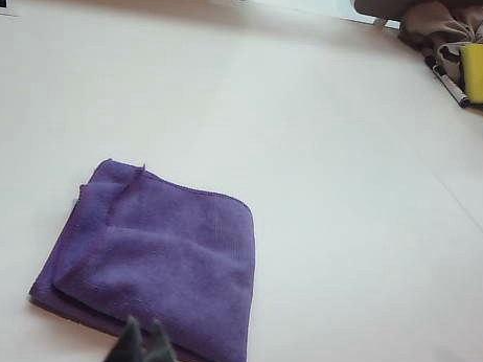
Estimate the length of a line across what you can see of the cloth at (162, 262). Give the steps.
Physical span ≈ 14.8 cm
Edge pixels: (66, 225), (251, 297)
Span in the image = √((251 - 66)² + (297 - 225)²) = 199 px
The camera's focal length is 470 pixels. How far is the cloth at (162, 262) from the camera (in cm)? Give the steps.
Depth = focal length · physical span / span in the image = 470 · 14.8 / 199 = 35.0 cm
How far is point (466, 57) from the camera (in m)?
0.828
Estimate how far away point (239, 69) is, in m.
0.649
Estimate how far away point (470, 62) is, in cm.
82.2
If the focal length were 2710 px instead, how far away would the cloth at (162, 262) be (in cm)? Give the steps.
Depth = focal length · physical span / span in the image = 2710 · 14.8 / 199 = 201.5 cm
